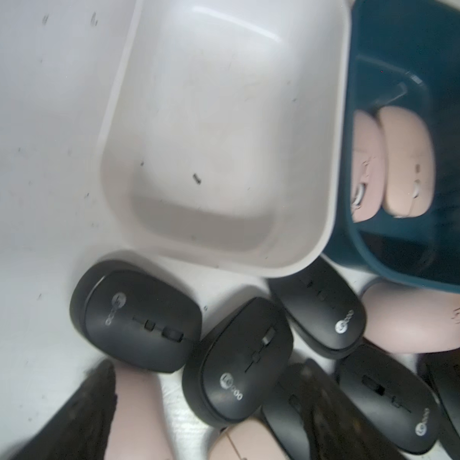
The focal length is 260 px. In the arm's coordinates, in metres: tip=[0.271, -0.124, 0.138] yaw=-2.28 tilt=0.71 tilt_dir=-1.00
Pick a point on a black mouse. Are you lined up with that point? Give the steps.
Black mouse: pixel (238, 363)
Going straight down, the gripper lands at: (174, 327)
Offset right in the image: about 0.045 m
Offset up in the image: about -0.023 m
Image right, in the arm's axes = (cos(yaw), sin(yaw)) = (cos(-2.28), sin(-2.28)) = (-0.651, -0.759)
Image up, in the arm's axes = (-sin(yaw), cos(yaw)) = (0.759, -0.651)
Move = offset right * image right + offset up * image up = 0.045 * (-0.651, -0.759) + (-0.023) * (0.759, -0.651) = (-0.047, -0.019) m
Target = tip + move = (0.271, -0.124) + (-0.047, -0.019) = (0.224, -0.143) m
Length of the move = sqrt((-0.047)^2 + (-0.019)^2) = 0.051 m
Lined up (within 0.02 m)? 0.051 >= 0.02, so no
